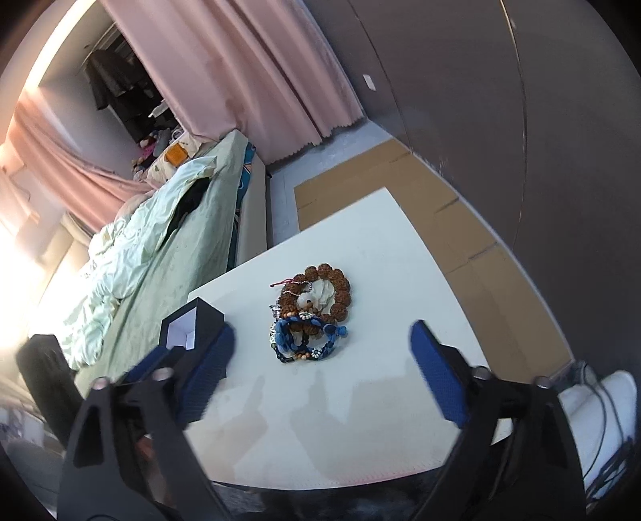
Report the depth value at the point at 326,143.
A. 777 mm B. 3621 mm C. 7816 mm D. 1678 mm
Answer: D
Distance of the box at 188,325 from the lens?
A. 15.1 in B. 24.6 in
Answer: A
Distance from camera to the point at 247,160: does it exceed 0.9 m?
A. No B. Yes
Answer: B
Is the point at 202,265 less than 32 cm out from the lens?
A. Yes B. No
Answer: B
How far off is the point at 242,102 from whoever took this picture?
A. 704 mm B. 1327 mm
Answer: B
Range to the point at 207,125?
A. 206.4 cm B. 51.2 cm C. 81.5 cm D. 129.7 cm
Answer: D
